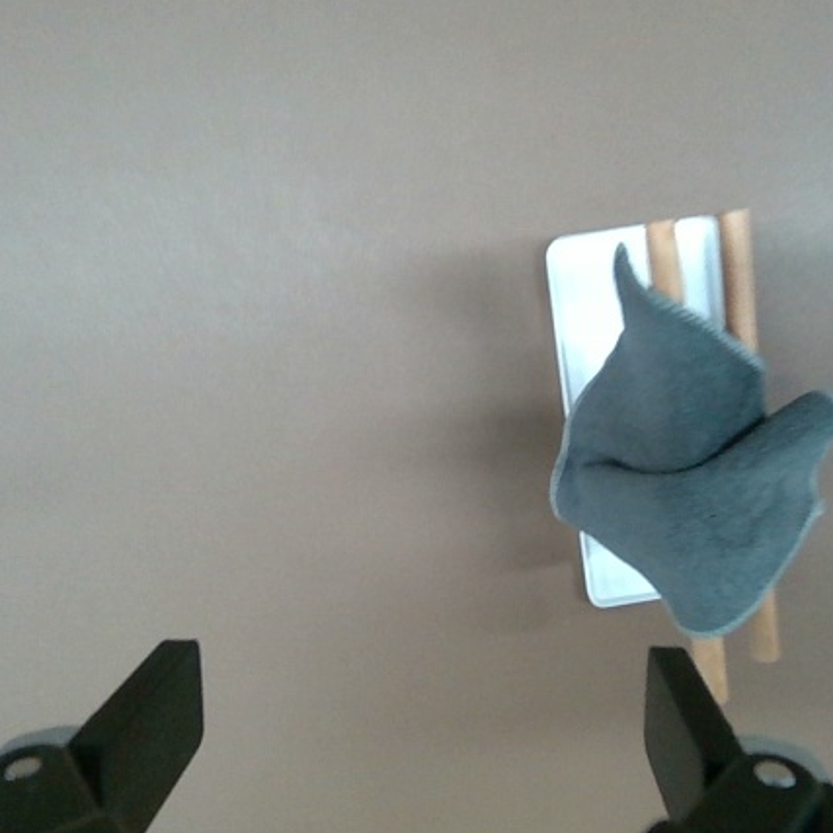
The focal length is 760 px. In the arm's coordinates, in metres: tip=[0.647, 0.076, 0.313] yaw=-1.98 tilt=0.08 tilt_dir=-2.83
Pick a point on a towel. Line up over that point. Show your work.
Towel: at (677, 473)
Spot straight below the gripper: (432, 429)
Gap right in the image ≈ 0.116 m
Gap up in the image ≈ -0.001 m
Image right, in the arm's axes = (cos(yaw), sin(yaw)) = (cos(-1.98), sin(-1.98)) = (-0.398, -0.917)
Image up, in the arm's axes = (-sin(yaw), cos(yaw)) = (0.917, -0.398)
Move = gap right × image right + gap up × image up = 0.116 × (-0.398, -0.917) + (-0.001) × (0.917, -0.398) = (-0.047, -0.106) m
New position = tip + move = (0.647, 0.076) + (-0.047, -0.106) = (0.600, -0.030) m
Distance to move = √((-0.047)² + (-0.106)²) = 0.116 m
Lined up to begin with (within 0.02 m)? 0.116 ≥ 0.02, so no
